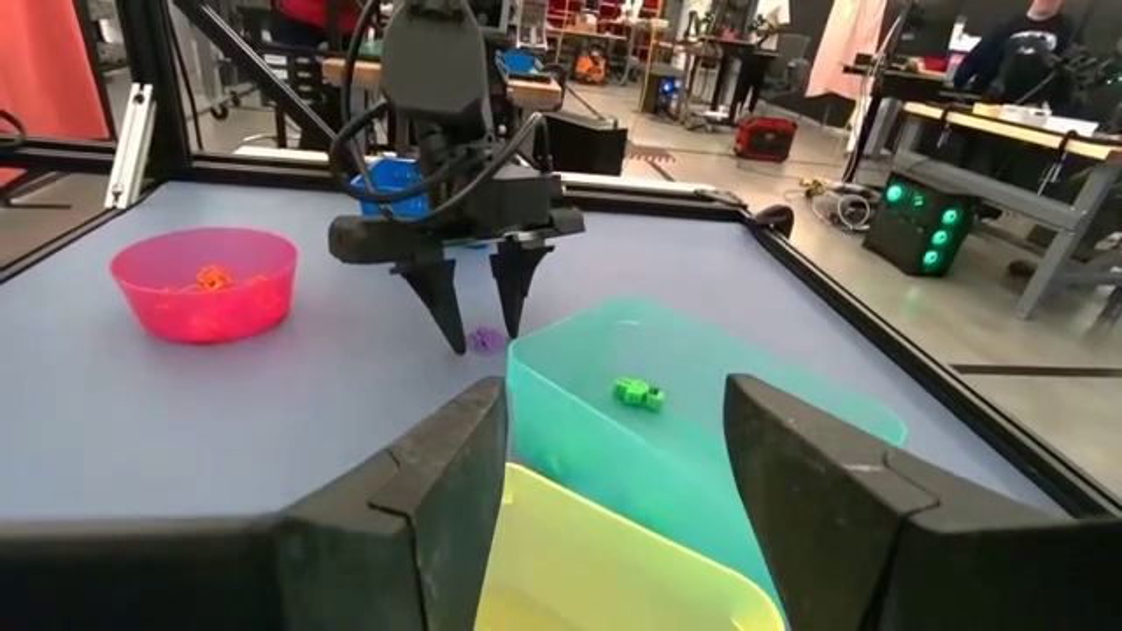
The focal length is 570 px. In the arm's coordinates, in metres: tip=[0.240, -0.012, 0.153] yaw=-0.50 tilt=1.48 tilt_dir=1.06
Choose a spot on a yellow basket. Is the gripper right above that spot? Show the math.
Yellow basket: pixel (586, 575)
Where the gripper would land: below the picture
Offset right in the picture ≈ 0.017 m
Offset up in the picture ≈ 0.072 m
Picture right, in the arm's axes = (cos(yaw), sin(yaw)) = (cos(-0.50), sin(-0.50)) = (0.878, -0.479)
Picture up, in the arm's axes = (-sin(yaw), cos(yaw)) = (0.479, 0.878)
Move = offset right · picture right + offset up · picture up = 0.017 · (0.878, -0.479) + 0.072 · (0.479, 0.878) = (0.049, 0.055) m
Target = tip + move = (0.240, -0.012) + (0.049, 0.055) = (0.289, 0.043) m
Distance to move = √(0.049² + 0.055²) = 0.074 m
Lined up (within 0.02 m)? 0.074 ≥ 0.02, so no
